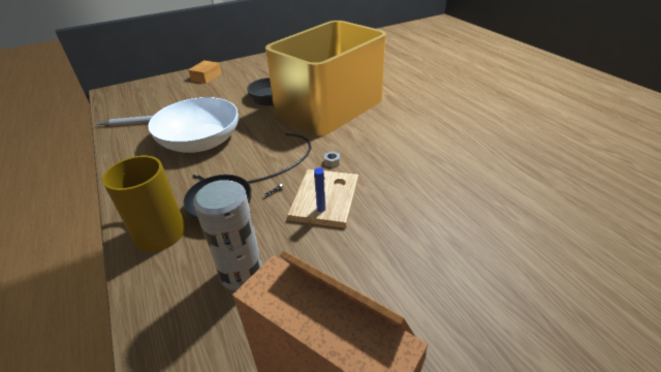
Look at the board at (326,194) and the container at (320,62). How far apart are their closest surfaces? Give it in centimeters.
11.7
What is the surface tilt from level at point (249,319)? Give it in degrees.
90
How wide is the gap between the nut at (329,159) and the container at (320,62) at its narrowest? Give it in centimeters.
7.3
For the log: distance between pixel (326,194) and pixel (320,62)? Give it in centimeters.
22.8
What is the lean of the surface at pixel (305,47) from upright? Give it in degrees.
0
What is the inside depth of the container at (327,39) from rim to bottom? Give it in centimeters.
13.1
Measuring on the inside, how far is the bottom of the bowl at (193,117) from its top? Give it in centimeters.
4.2
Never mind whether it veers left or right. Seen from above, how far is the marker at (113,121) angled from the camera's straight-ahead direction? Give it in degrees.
85
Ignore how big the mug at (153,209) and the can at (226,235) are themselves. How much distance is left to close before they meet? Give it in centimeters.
8.9
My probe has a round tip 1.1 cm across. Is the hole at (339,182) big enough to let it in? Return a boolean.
true
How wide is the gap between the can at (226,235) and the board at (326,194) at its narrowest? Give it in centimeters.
8.0
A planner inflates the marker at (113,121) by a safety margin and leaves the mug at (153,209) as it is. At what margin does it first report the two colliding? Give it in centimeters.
26.8
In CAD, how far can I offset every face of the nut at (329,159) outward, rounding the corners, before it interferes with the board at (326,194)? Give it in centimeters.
2.4
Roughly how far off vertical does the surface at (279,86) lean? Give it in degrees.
0
